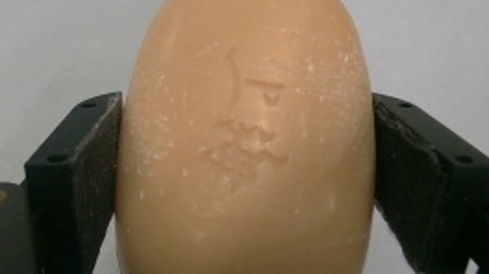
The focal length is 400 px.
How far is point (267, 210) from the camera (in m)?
0.073
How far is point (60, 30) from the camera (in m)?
0.171
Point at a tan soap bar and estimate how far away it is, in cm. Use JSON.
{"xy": [245, 191], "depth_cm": 7.3}
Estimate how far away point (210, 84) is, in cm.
7.9
